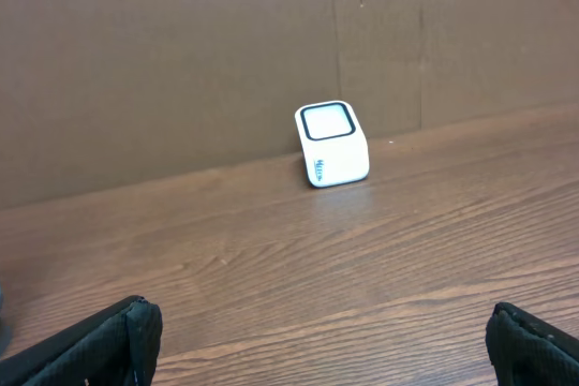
lateral correction for the scanner: right
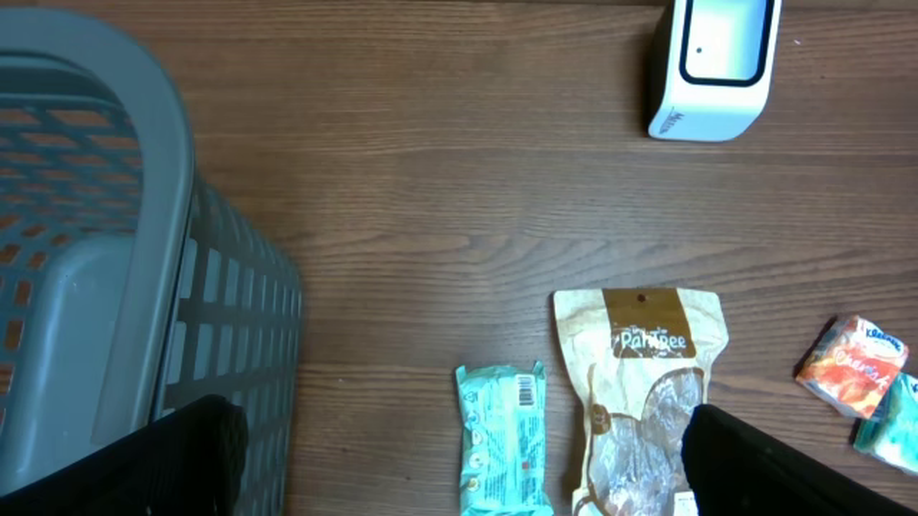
lateral correction for the grey basket at (115,258): left
